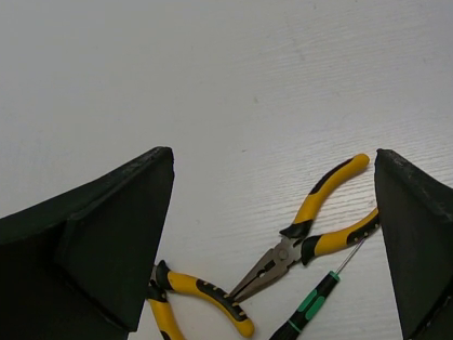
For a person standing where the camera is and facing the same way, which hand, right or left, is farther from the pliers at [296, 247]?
left

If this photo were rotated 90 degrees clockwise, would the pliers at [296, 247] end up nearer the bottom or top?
bottom

